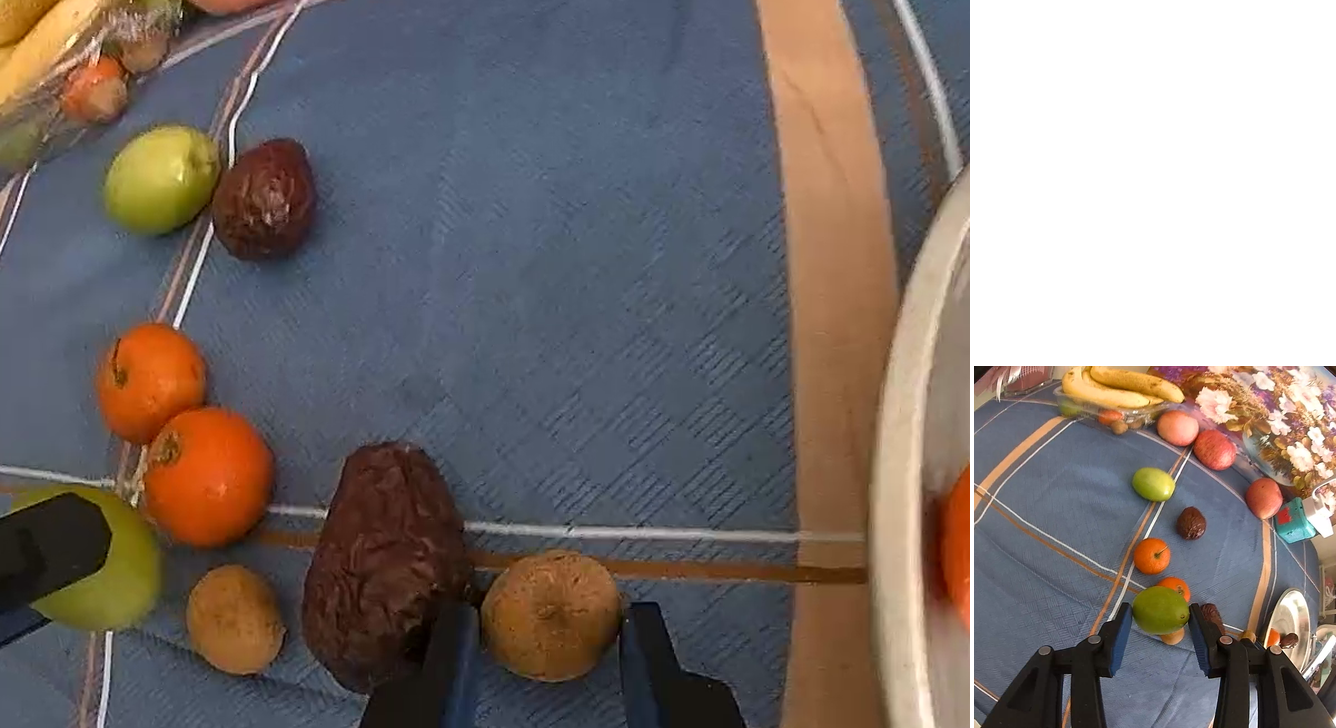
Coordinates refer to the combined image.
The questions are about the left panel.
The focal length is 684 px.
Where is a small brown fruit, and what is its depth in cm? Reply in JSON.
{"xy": [552, 615], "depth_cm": 11.0}
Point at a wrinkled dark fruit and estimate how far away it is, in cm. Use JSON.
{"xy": [385, 563], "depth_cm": 12.6}
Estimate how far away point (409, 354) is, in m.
0.167
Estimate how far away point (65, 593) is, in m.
0.120
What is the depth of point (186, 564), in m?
0.171
